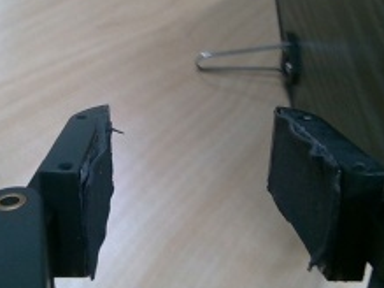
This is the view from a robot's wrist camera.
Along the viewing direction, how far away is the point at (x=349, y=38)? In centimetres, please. 19.0 cm
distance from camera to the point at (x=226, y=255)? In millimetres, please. 213 mm
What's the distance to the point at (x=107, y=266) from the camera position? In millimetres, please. 190 mm
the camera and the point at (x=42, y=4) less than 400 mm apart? yes
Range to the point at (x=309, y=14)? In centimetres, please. 25.5 cm
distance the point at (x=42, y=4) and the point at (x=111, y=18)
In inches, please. 2.1 in
